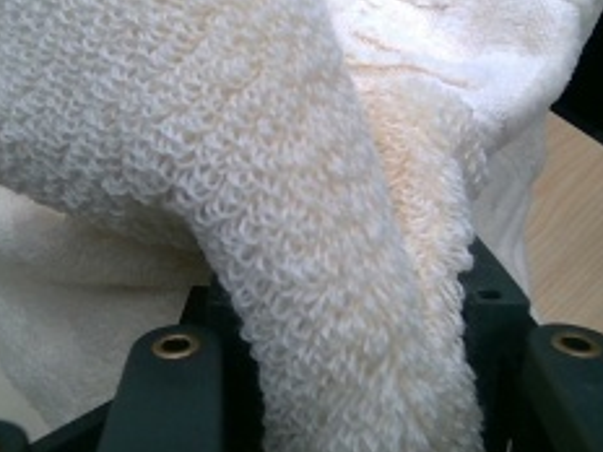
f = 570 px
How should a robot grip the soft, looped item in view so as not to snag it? Gently, without tugging the loops
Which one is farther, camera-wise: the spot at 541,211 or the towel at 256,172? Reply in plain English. Comparing how far the spot at 541,211 and the towel at 256,172 are from the camera, the farther is the spot at 541,211.
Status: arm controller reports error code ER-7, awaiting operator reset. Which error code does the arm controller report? The arm controller reports error code ER-7.
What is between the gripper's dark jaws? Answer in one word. Towel
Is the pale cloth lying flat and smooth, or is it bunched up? It is bunched up and draped in folds.
